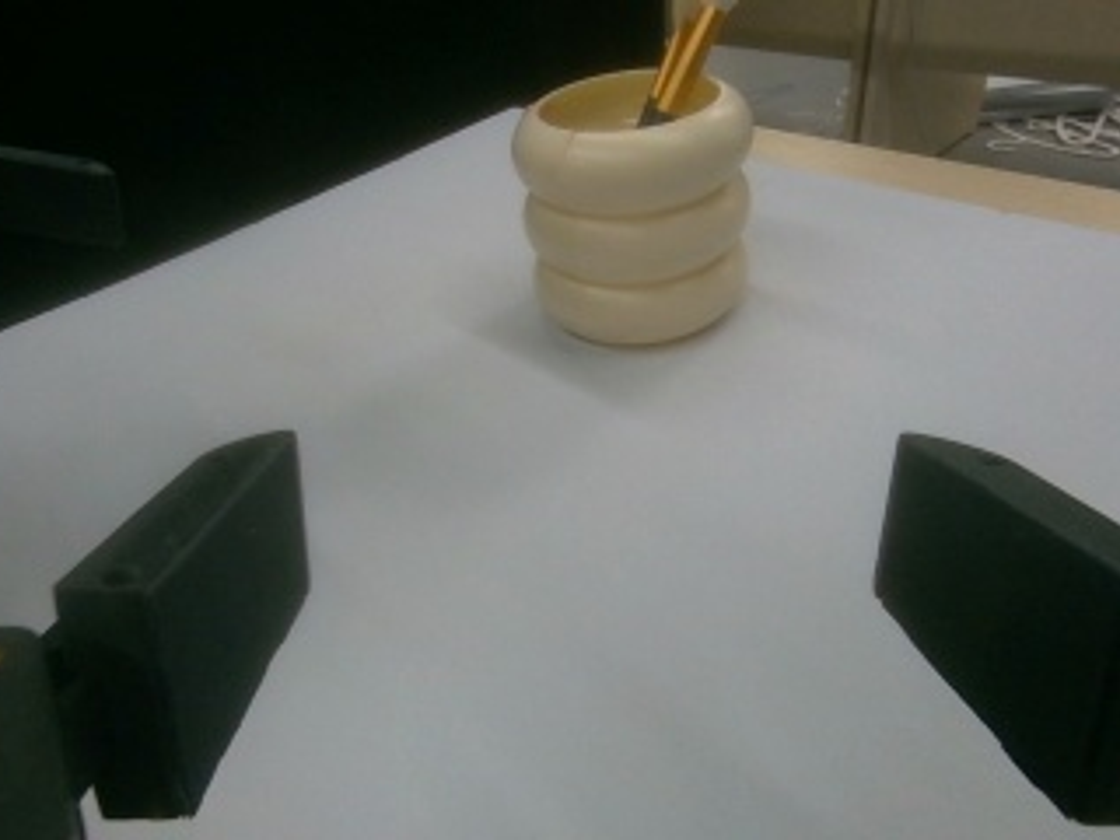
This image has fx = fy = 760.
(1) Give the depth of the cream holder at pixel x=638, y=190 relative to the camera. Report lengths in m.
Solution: Around 0.300 metres
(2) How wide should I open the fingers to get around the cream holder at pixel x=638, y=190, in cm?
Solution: Around 9.6 centimetres
